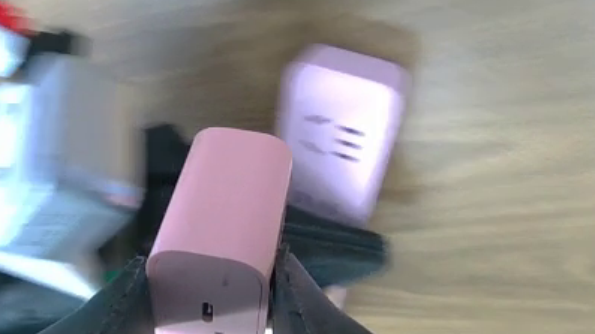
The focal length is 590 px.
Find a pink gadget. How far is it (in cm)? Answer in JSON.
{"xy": [210, 262], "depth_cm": 12.3}
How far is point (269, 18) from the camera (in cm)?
25.6
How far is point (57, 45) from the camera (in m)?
0.154
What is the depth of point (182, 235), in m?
0.125
